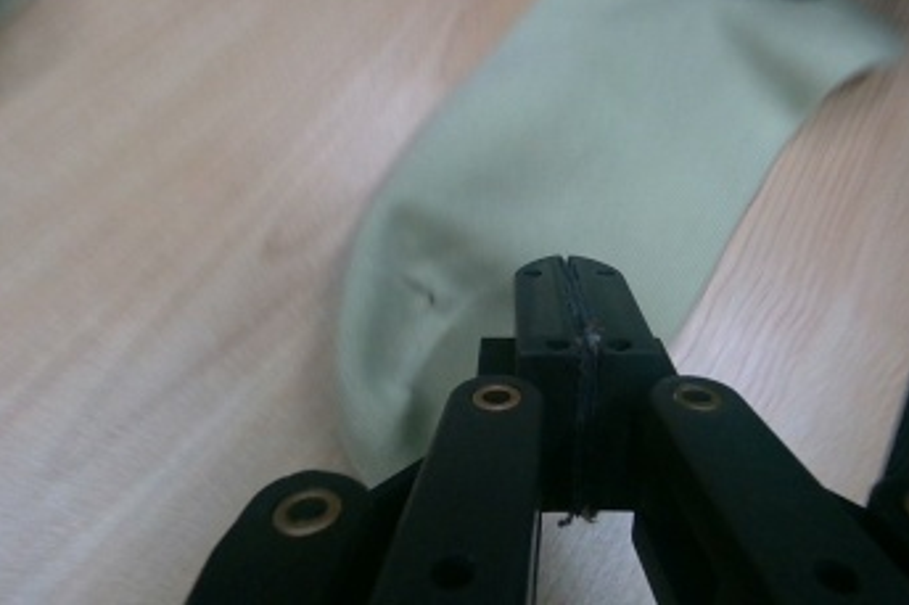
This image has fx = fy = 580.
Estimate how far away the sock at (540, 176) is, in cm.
13.2
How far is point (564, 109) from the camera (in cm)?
13.8
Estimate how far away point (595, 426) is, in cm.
7.6
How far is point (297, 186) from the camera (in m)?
0.12
